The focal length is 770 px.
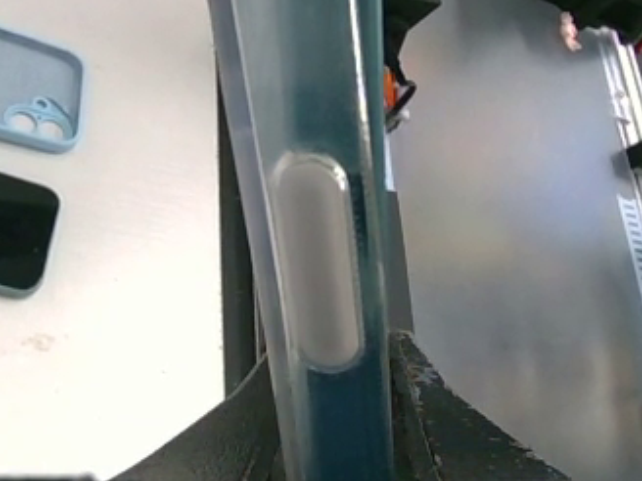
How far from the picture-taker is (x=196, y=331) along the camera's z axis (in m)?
0.497

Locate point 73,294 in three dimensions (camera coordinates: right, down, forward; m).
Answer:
(-0.147, 0.032, 0.462)

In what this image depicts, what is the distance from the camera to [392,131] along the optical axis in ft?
2.214

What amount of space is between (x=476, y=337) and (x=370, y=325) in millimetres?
583

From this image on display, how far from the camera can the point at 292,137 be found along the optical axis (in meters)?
0.066

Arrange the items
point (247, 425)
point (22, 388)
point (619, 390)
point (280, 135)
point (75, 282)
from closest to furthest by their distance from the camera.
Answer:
1. point (280, 135)
2. point (247, 425)
3. point (22, 388)
4. point (75, 282)
5. point (619, 390)

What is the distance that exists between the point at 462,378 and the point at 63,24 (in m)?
0.395

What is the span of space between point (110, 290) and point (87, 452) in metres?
0.098

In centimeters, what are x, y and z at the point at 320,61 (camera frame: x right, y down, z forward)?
(0.0, -1.5, 6.4)

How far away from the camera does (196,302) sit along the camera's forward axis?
50.5 cm

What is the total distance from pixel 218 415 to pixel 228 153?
478 mm

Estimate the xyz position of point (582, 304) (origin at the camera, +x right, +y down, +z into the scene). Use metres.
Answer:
(0.255, 0.062, 0.737)

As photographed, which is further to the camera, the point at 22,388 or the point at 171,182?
the point at 171,182

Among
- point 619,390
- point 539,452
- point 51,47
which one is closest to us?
point 51,47

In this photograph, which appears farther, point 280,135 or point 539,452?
point 539,452

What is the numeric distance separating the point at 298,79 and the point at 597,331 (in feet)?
2.397

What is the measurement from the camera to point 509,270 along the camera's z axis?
27.38 inches

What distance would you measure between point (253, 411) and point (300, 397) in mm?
25

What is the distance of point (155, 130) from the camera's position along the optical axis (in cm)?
53.5

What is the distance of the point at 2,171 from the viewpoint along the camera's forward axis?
46.2 centimetres

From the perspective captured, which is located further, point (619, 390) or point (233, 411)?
point (619, 390)

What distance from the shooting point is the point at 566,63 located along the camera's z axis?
892 mm

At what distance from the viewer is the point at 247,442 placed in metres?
0.089
